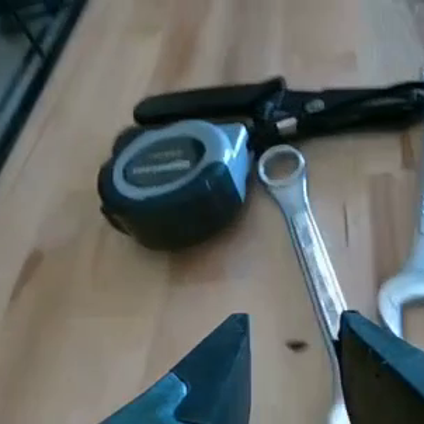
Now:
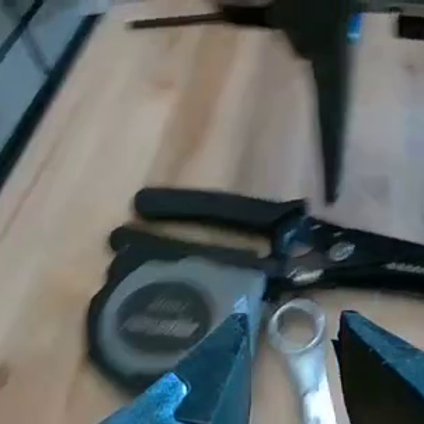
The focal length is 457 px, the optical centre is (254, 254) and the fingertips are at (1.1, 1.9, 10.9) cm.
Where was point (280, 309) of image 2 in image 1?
[264, 155]
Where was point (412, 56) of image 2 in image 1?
out of view
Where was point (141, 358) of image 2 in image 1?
[148, 189]
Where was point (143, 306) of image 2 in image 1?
[145, 157]
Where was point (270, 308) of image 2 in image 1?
[255, 157]
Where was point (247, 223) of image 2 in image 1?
[230, 106]
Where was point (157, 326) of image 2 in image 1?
[158, 167]
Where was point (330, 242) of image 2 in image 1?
[305, 101]
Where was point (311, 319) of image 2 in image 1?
[294, 157]
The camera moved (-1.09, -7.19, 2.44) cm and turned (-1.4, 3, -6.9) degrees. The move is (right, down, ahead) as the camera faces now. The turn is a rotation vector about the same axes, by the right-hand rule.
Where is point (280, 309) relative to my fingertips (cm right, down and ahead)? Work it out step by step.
In image 1: (264, 155)
Lens distortion: small
Without the rotation = (264, 155) rotated by (1.4, -3, 6.9) degrees = (253, 144)
Shift in y = 144 - 309 = -165 px
Pixels from centre = 144 - 254 = -110 px
Depth = (focal length · move down - pixels from centre · move ahead) / shift = (457 · (-7.19) - (-110) · 2.44) / (-165) = (-3285.83 - (-268.4)) / (-165) = -3017.43 / (-165) = 18.3 cm
Right of the camera = (x - centre x) · depth / focal length = (280 - 254) · 18.3 / 457 = 1.0 cm
Down from the camera = (y - centre y) · depth / focal length = (309 - 254) · 18.3 / 457 = 2.2 cm
From the fingertips = (right, down, depth) - fingertips = (1.0, 2.2, 18.3) - (1.1, 1.9, 10.9) = (-0.1, 0.3, 7.4) cm
Is that point where the fingertips would close? no
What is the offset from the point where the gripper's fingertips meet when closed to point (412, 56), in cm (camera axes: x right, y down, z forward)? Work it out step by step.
In image 1: out of view, so can't triangulate
Depth by eye ≈ 26.9 cm
Right of the camera = (x - centre x) · depth / focal length = (412 - 254) · 26.9 / 457 = 9.3 cm
Down from the camera = (y - centre y) · depth / focal length = (56 - 254) · 26.9 / 457 = -11.7 cm
From the fingertips = (right, down, depth) - fingertips = (9.3, -11.7, 26.9) - (1.1, 1.9, 10.9) = (8.2, -13.6, 16.0) cm
Is that point where the fingertips would close? no
